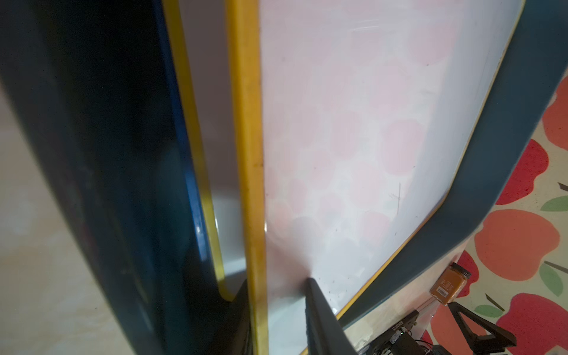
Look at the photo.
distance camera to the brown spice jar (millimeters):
532
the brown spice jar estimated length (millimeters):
106
